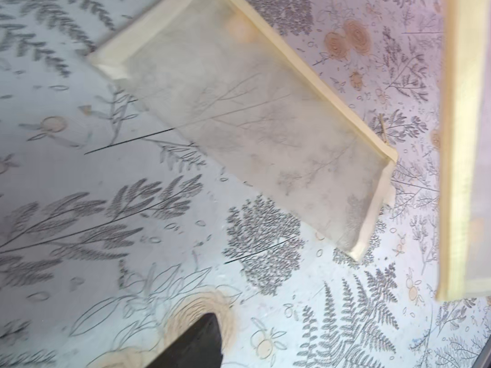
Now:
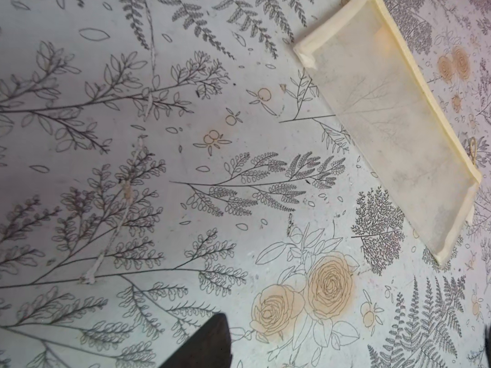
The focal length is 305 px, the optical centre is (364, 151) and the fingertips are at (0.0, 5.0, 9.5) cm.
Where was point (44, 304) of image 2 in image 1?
out of view
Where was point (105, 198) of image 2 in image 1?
out of view
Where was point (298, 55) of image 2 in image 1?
[98, 66]
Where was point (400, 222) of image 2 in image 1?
[296, 228]
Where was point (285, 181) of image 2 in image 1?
[106, 223]
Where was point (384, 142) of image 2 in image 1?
[258, 144]
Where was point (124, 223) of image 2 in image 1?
out of view
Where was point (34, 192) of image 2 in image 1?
out of view
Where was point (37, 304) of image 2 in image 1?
out of view
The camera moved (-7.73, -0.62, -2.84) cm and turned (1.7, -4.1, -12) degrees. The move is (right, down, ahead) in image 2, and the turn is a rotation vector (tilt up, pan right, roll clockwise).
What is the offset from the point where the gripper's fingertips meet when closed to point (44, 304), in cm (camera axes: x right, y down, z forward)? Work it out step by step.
In image 1: out of view, so can't triangulate
Depth by eye: about 12.2 cm
Right of the camera: about -12.9 cm
Down from the camera: about 5.7 cm
From the fingertips = (right, down, depth) - fingertips = (-12.9, 5.7, 12.2) - (0.0, 5.0, 9.5) = (-12.9, 0.7, 2.7) cm
Would closing now pinch that exact spot? no
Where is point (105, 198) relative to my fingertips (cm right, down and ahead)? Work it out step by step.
In image 1: out of view, so can't triangulate
Depth by eye: about 13.8 cm
Right of the camera = (x - centre x) * depth / focal length = (105 - 364) * 13.8 / 305 = -11.7 cm
Down from the camera = (y - centre y) * depth / focal length = (198 - 151) * 13.8 / 305 = 2.1 cm
From the fingertips = (right, down, depth) - fingertips = (-11.7, 2.1, 13.8) - (0.0, 5.0, 9.5) = (-11.7, -2.9, 4.3) cm
Would closing now pinch that exact spot? no
